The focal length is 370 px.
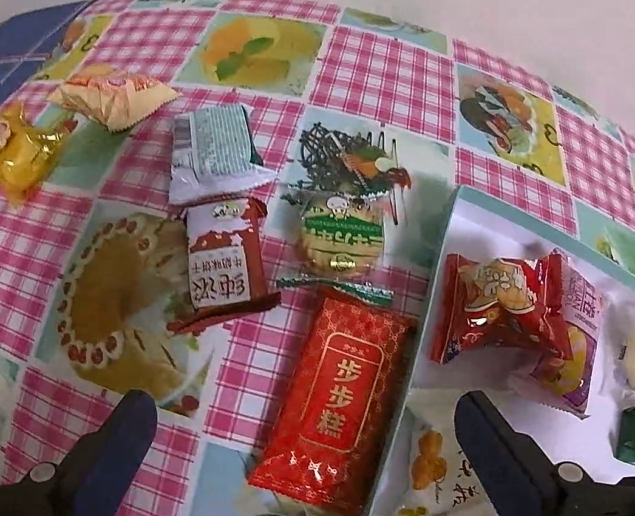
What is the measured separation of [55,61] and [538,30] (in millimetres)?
534

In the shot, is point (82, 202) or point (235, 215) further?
point (82, 202)

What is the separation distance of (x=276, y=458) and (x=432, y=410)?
84 mm

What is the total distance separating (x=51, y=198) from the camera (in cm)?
22.6

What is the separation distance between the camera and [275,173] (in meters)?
0.233

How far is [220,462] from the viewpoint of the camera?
17.0cm

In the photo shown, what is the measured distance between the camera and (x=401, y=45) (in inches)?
12.80

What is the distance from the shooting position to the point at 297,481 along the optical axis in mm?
164

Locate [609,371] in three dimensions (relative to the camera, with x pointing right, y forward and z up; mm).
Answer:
(227, 212, -81)

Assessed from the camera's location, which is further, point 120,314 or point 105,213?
point 105,213

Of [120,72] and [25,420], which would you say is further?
[120,72]

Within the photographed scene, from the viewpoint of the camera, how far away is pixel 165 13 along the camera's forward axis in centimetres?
32.3

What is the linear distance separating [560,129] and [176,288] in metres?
0.388

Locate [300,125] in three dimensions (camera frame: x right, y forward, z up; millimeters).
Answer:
(-12, 271, 100)

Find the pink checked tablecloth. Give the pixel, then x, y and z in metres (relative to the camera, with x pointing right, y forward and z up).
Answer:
[2, 261], at (-0.228, 0.199, 0.003)

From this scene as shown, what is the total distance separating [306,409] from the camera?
177mm

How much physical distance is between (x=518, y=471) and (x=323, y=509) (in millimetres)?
135

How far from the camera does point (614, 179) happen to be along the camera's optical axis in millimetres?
307
